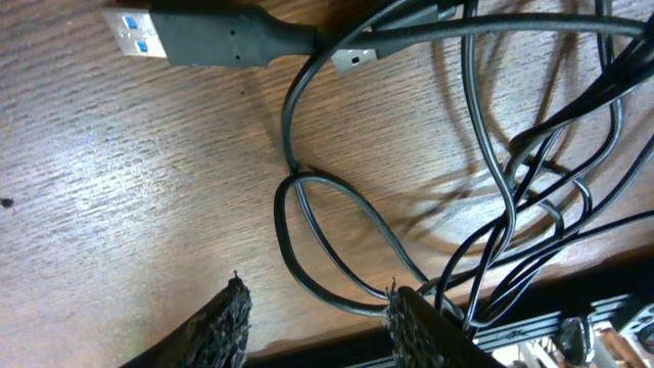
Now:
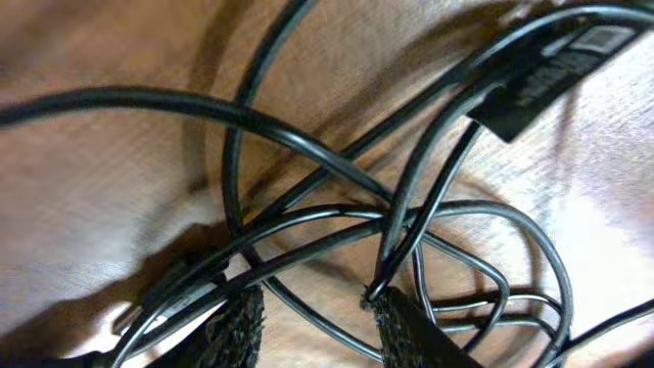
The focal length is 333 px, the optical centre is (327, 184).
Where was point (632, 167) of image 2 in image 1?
out of view
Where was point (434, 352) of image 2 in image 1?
on the gripper
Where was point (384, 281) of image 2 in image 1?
on the gripper
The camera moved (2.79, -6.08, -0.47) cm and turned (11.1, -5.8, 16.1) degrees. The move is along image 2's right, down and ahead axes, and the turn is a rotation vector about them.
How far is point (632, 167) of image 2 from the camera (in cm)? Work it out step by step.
Match in image 1: out of view, so can't triangulate
Depth by eye ≈ 11.6 cm
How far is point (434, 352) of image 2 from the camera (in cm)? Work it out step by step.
Match in image 1: it moves with the camera, so can't triangulate
Depth by eye ≈ 6.1 cm
